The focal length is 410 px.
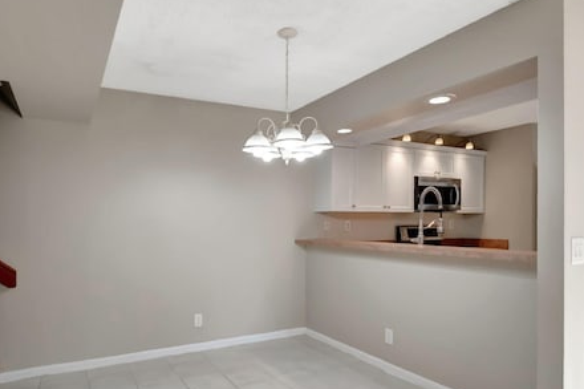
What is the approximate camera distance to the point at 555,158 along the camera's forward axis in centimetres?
236

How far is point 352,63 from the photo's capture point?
3.39 meters

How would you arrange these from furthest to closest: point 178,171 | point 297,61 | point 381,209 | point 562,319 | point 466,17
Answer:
point 381,209 > point 178,171 > point 297,61 > point 466,17 > point 562,319

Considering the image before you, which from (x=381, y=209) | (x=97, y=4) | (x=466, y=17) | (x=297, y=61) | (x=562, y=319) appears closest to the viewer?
(x=97, y=4)

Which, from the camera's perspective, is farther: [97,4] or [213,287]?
[213,287]

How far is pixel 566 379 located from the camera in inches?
89.3

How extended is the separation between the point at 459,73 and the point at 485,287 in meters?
1.45

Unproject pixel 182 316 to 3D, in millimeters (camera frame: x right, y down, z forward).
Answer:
(-1118, 1243, 3975)

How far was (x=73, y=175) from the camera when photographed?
3.54 meters

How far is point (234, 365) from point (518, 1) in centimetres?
341

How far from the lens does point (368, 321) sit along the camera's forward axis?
3863 millimetres

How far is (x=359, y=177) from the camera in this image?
4.91 metres

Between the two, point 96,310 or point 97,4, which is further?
point 96,310

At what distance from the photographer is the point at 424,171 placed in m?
5.53

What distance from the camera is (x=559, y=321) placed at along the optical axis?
2.29 m

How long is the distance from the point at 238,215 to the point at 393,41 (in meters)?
2.28

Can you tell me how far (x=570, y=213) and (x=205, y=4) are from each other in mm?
2344

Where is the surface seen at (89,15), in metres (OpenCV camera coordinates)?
(-0.88, -0.77, 1.75)

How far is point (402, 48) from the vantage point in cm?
312

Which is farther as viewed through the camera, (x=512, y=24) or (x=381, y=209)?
(x=381, y=209)

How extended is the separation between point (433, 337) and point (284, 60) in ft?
8.13

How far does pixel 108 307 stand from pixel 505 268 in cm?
326

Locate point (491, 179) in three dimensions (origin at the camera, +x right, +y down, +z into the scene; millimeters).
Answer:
(2800, -184, 6122)
